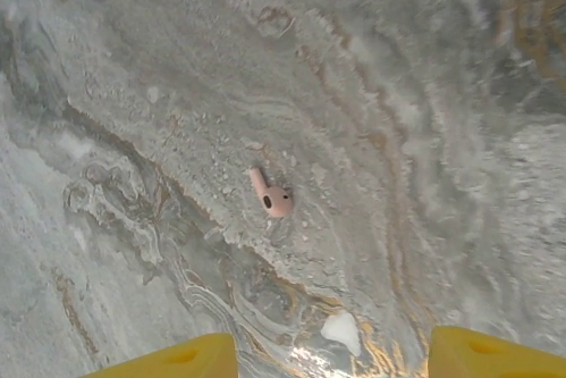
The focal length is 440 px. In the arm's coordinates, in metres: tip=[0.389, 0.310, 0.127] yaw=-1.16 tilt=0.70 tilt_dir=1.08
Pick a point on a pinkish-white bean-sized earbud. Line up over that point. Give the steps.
Pinkish-white bean-sized earbud: at (276, 201)
Spot straight below the gripper: (447, 282)
Gap right in the picture ≈ -0.076 m
Gap up in the picture ≈ 0.036 m
Picture right, in the arm's axes = (cos(yaw), sin(yaw)) = (cos(-1.16), sin(-1.16)) = (0.399, -0.917)
Picture up, in the arm's axes = (-sin(yaw), cos(yaw)) = (0.917, 0.399)
Move = gap right · picture right + gap up · picture up = -0.076 · (0.399, -0.917) + 0.036 · (0.917, 0.399) = (0.003, 0.084) m
Goal = tip + move = (0.389, 0.310) + (0.003, 0.084) = (0.392, 0.394) m
Length of the move = √(0.003² + 0.084²) = 0.084 m
Lined up before moving (within 0.02 m)? 0.084 ≥ 0.02, so no
